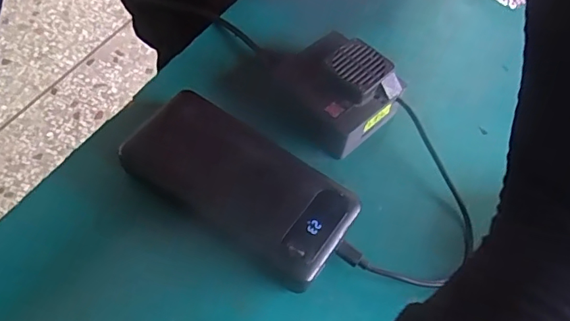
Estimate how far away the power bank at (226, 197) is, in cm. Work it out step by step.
Edge pixels: (150, 117), (333, 251)
True size: about 15.1 cm
Size in the image = sqrt((333 - 150)^2 + (251 - 117)^2) = 227 px
Focal length: about 490 px
Depth = focal length * true size / size in the image = 490 * 15.1 / 227 = 32.6 cm
